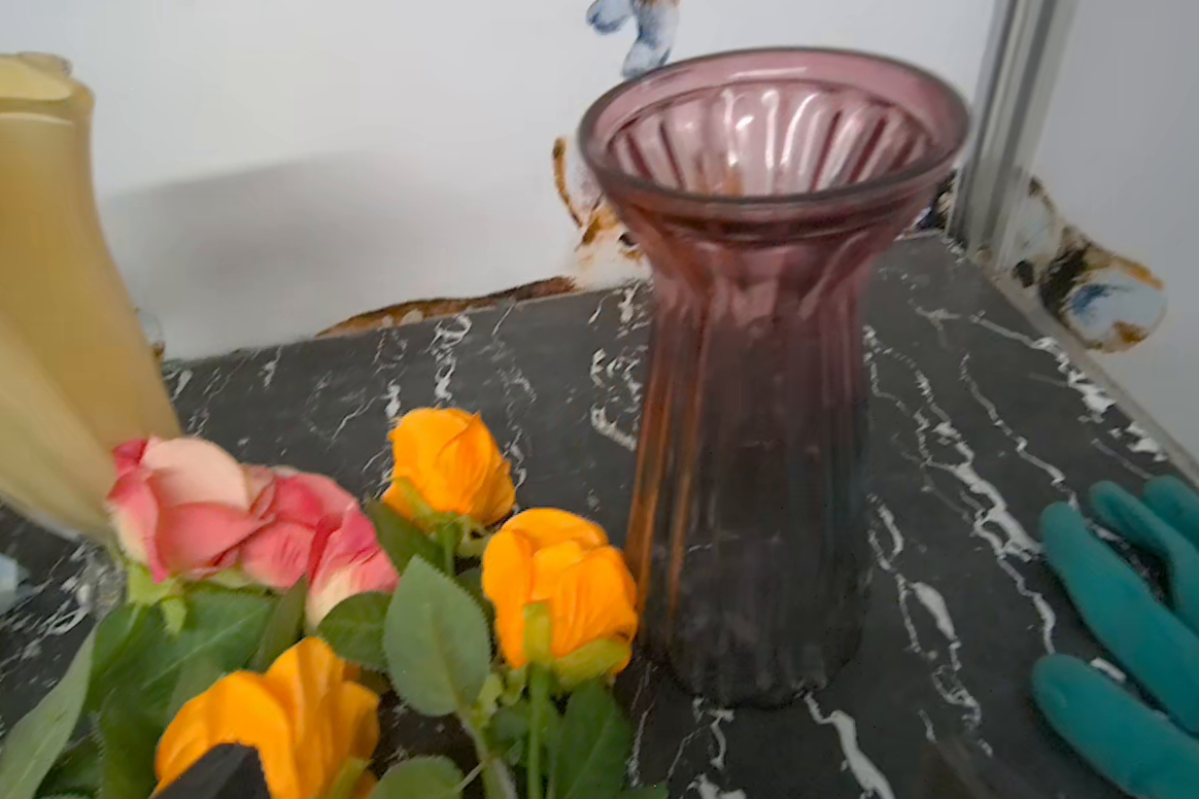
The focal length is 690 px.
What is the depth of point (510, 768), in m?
0.261
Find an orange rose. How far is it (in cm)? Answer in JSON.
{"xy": [557, 566], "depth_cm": 27.9}
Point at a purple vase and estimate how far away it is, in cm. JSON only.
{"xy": [763, 159], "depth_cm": 21.6}
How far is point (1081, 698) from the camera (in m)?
0.252
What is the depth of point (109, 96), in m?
0.448
